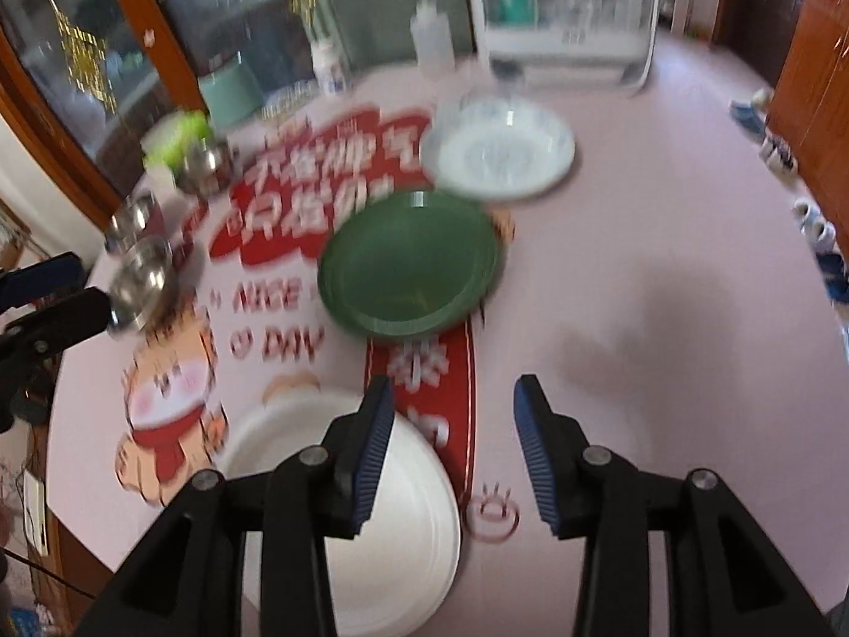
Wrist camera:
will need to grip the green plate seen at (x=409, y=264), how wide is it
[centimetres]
17.8 cm or so.
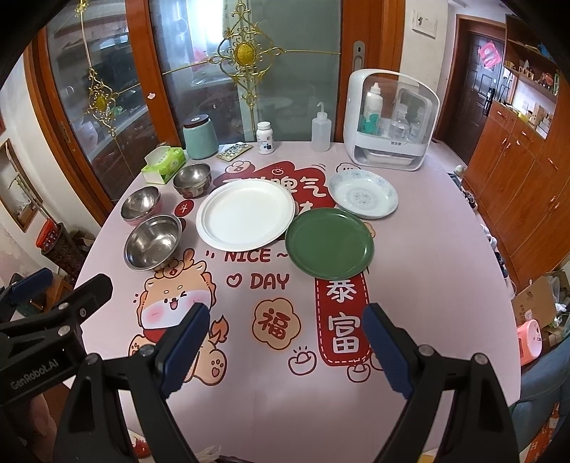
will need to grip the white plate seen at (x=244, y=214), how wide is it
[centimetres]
22.7 cm or so.
